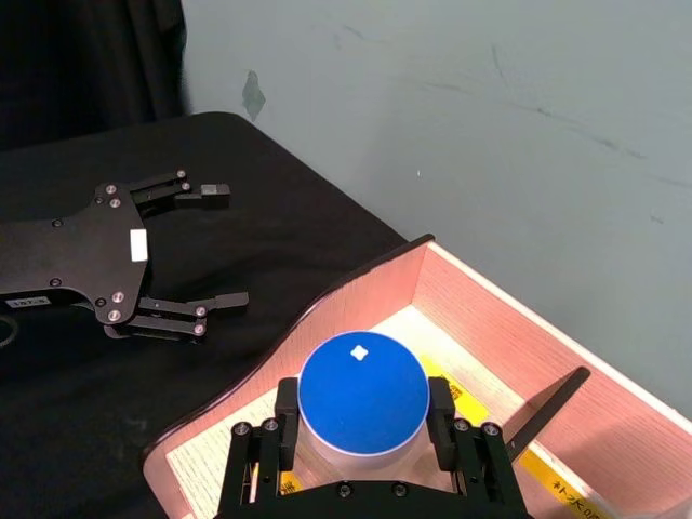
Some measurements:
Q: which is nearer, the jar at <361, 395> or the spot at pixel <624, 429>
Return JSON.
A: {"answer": "jar at <361, 395>"}
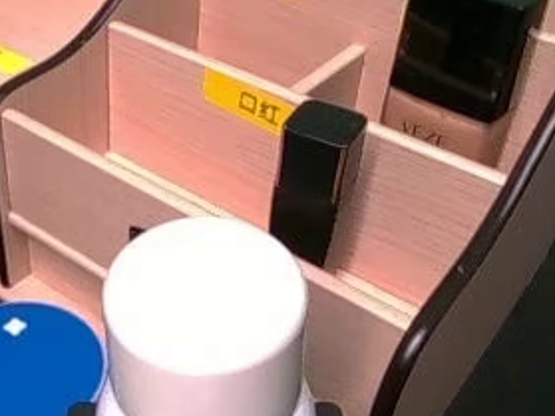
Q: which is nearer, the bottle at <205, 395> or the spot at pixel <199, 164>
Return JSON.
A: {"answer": "bottle at <205, 395>"}
